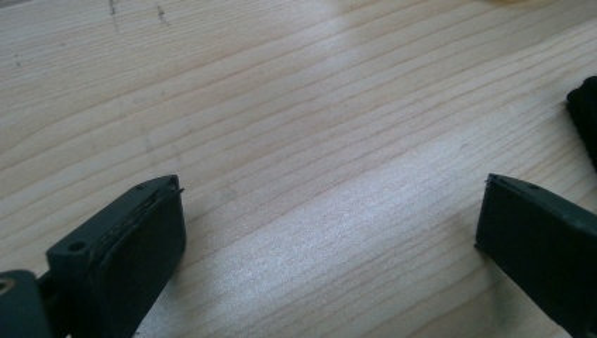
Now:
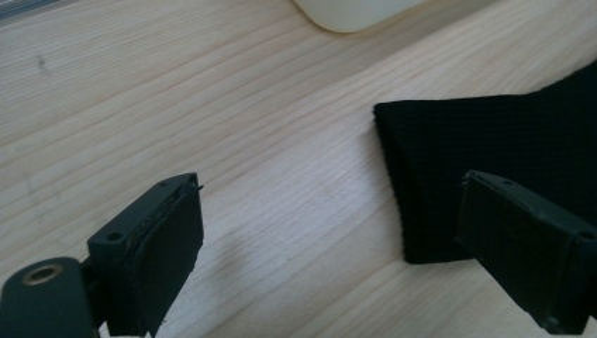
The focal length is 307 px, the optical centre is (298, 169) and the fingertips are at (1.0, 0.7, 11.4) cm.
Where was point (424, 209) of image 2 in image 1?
out of view
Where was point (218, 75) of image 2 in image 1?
[360, 38]
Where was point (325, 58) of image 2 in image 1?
[488, 28]
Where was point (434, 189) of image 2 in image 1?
out of view
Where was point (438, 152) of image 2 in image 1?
out of view
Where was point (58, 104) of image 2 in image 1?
[178, 56]
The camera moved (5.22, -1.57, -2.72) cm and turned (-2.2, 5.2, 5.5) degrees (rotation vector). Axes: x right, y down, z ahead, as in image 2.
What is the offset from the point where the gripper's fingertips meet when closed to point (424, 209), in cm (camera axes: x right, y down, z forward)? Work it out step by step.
In image 1: out of view, so can't triangulate
Depth ≈ 12.9 cm
Right of the camera = (x − centre x) × depth / focal length = (424 − 298) × 12.9 / 307 = 5.3 cm
Down from the camera = (y − centre y) × depth / focal length = (209 − 169) × 12.9 / 307 = 1.7 cm
Offset = (right, down, depth) − fingertips = (5.3, 1.7, 12.9) − (1.0, 0.7, 11.4) = (4.3, 1.0, 1.5) cm
Between the fingers? maybe
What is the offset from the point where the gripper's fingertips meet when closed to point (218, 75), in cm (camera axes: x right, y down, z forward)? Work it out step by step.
In image 1: (360, 38)
Lens distortion: small
With the camera's turn undone = (360, 38) rotated by (2.2, -5.2, -5.5) degrees = (319, 21)
Parallax in x = 319 − 218 = 101 px
Pixels from centre = 319 − 298 = 21 px
Depth = (focal length × move right − pixels from centre × move ahead) / parallax = (307 × 5.22 − 21 × (-2.72)) / 101 = (1602.54 − (-57.12)) / 101 = 1659.66 / 101 = 16.4 cm
Right of the camera = (x − centre x) × depth / focal length = (218 − 298) × 16.4 / 307 = -4.3 cm
Down from the camera = (y − centre y) × depth / focal length = (75 − 169) × 16.4 / 307 = -5.0 cm
Offset = (right, down, depth) − fingertips = (-4.3, -5.0, 16.4) − (1.0, 0.7, 11.4) = (-5.3, -5.7, 5.0) cm
Between the fingers? no
